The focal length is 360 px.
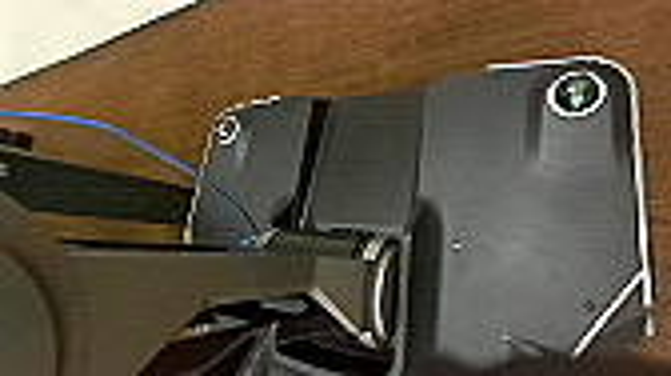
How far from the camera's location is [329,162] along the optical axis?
595 millimetres

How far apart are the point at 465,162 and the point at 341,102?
265 mm

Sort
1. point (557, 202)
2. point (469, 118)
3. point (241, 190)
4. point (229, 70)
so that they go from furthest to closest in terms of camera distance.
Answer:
1. point (229, 70)
2. point (241, 190)
3. point (469, 118)
4. point (557, 202)

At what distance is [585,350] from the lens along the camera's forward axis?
13.79 inches

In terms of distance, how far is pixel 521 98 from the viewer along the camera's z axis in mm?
445

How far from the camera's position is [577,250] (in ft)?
1.25

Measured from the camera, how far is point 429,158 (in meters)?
0.47

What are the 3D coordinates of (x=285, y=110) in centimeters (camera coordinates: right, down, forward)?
(-8.6, -13.5, 62.9)

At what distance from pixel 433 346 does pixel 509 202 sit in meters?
0.19

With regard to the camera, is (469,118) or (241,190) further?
(241,190)

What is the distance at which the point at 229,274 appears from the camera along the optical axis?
23.1cm

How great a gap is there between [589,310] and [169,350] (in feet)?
1.27

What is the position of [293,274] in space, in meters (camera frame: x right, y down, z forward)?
(-0.035, 0.073, 0.306)

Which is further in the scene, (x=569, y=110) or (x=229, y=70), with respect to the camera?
(x=229, y=70)

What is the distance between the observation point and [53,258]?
0.445 ft

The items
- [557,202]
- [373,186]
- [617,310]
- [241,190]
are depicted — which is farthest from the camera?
[241,190]

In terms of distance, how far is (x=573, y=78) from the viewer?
1.362 feet

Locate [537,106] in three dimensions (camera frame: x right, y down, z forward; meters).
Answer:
(0.243, -0.098, 0.434)

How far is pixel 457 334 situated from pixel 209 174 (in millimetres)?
495

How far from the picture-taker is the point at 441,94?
1.614 ft

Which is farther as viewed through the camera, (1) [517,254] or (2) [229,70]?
(2) [229,70]

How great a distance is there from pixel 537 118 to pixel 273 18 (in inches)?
27.64

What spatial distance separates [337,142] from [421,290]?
0.28 meters
